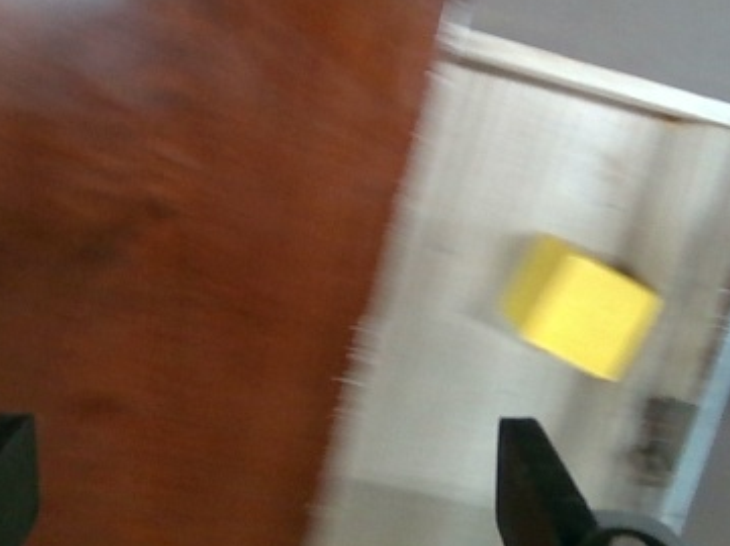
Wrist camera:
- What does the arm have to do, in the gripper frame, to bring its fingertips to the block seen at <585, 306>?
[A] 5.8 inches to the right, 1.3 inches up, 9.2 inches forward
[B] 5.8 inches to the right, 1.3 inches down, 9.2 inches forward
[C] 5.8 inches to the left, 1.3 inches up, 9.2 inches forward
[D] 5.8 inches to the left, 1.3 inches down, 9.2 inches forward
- B
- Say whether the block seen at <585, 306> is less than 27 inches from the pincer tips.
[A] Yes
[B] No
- A
